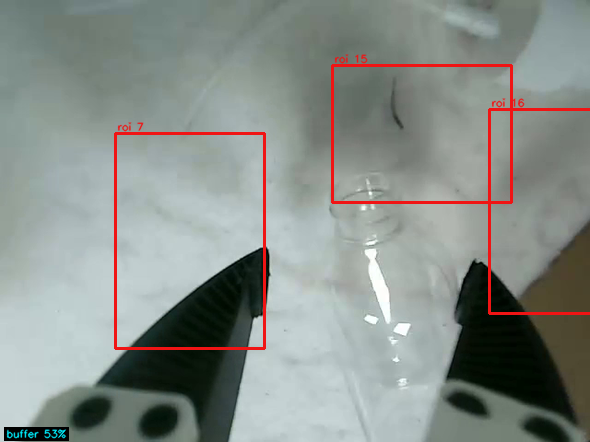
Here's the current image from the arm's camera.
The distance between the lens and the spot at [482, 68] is 122 mm.
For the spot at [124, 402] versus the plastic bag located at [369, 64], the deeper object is the plastic bag located at [369, 64].
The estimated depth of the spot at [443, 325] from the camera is 165 mm.
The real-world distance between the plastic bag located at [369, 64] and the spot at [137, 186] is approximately 81 mm.
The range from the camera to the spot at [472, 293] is 111 mm.
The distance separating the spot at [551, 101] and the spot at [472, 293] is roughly 66 mm.
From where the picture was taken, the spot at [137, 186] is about 135 mm away.
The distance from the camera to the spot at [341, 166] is 135 mm.
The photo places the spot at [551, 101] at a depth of 128 mm.
